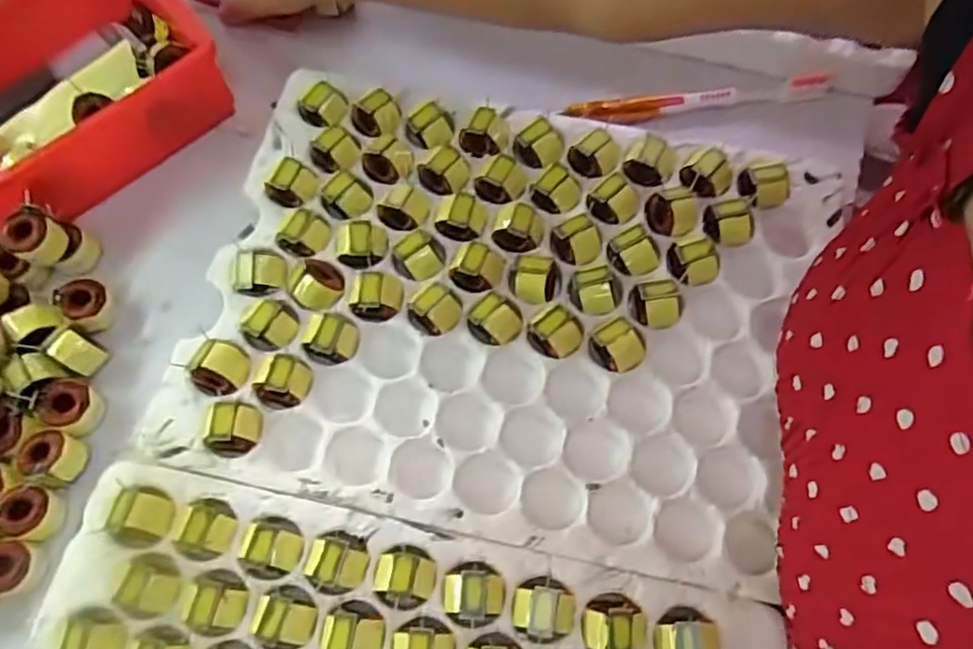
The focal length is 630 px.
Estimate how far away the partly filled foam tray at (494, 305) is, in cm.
40.3
